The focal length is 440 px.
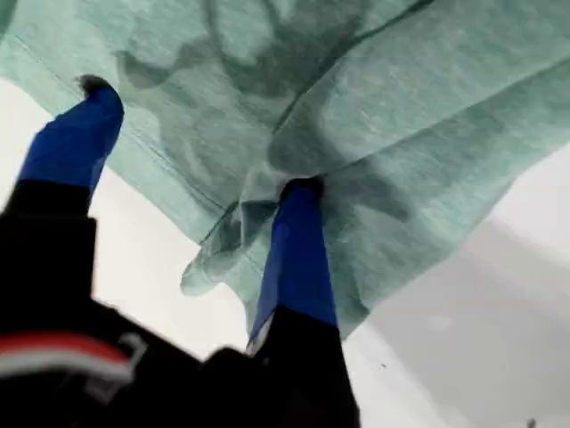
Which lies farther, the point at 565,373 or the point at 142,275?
the point at 142,275

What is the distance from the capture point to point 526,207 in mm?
117

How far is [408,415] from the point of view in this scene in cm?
19.1

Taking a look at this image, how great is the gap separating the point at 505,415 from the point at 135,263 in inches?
6.88

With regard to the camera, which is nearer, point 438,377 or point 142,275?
point 438,377

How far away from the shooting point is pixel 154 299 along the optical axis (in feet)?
0.768

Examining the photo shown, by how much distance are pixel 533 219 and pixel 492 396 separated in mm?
80

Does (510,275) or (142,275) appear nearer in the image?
(510,275)

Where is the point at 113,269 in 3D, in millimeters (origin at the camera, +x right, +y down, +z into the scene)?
(-89, 29, 231)

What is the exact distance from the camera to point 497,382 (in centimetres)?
15.8

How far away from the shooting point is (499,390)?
0.160m

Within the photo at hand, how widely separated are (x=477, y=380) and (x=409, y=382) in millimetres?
27

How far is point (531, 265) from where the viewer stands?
0.126m

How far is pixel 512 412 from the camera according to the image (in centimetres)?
16.4

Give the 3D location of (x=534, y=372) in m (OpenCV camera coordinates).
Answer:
(0.084, 0.053, 0.148)

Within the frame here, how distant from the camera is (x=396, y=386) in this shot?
0.182m

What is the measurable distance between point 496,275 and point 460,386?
0.058m

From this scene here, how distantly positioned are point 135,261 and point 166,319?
0.043 meters

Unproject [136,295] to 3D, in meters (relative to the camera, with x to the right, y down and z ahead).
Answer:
(-0.079, 0.044, 0.237)

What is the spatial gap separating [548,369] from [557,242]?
51 mm

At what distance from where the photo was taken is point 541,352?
0.141 meters
